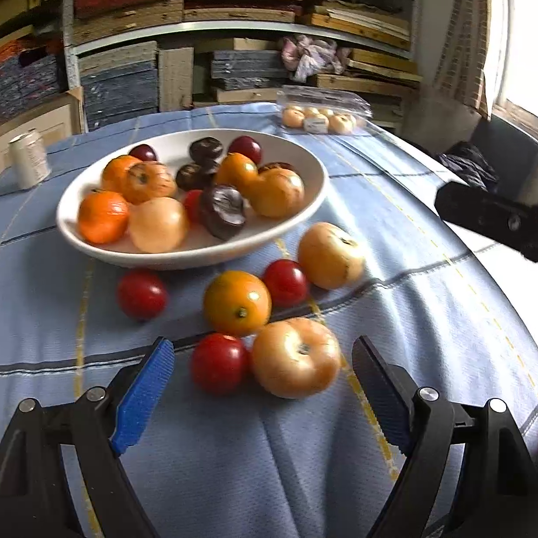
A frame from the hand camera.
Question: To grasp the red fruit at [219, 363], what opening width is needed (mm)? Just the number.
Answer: 28

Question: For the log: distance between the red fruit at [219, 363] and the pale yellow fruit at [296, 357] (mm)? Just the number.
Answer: 35

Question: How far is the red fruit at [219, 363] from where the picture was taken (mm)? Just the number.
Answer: 116

